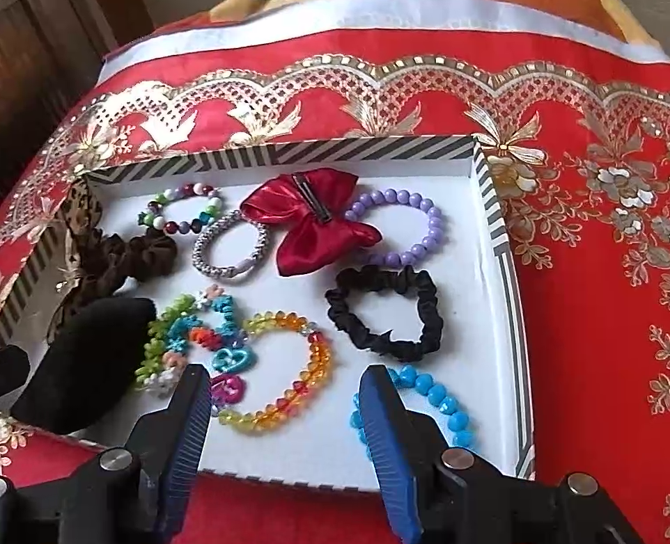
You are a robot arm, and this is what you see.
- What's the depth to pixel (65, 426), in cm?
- The camera is 17.7 centimetres from pixel (65, 426).
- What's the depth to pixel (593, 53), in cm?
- The camera is 33.5 centimetres from pixel (593, 53).
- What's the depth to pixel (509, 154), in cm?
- The camera is 31.8 centimetres from pixel (509, 154).
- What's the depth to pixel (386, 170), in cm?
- The camera is 30.9 centimetres from pixel (386, 170).
